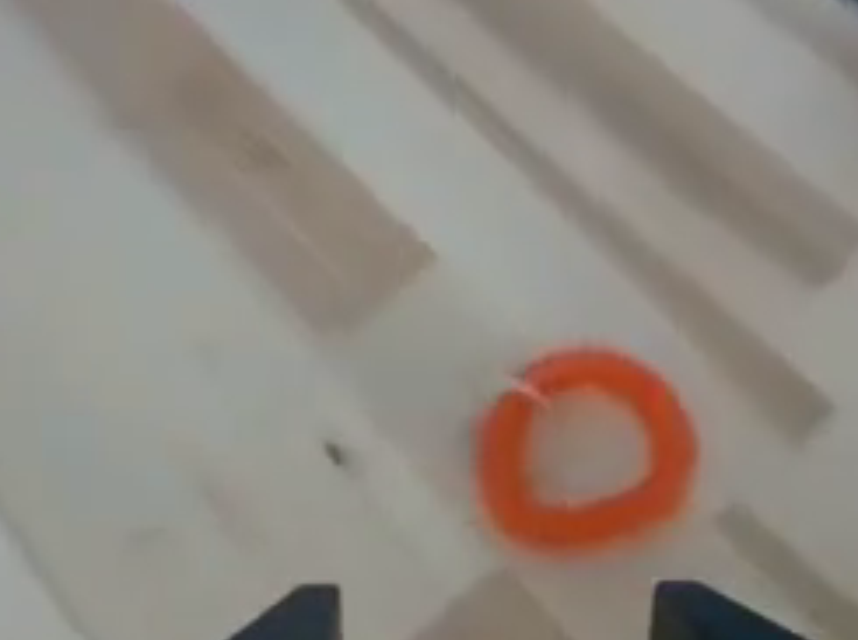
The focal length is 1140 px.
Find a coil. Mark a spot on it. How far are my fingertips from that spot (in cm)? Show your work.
Where the fingertips would meet: at (511, 631), depth ≈ 11.0 cm
Coil: at (583, 452), depth ≈ 29.0 cm
Forward = object depth - fingertip depth = 29.0 - 11.0 = 18.0 cm
Right of the fingertips ≈ 3.5 cm
Down from the fingertips ≈ -1.4 cm
Distance = √(forward² + right² + down²) = √(18.0² + 3.5² + (-1.4)²) = 18.4 cm
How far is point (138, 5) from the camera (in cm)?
36.4
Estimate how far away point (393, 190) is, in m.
0.327
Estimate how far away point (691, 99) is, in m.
0.329
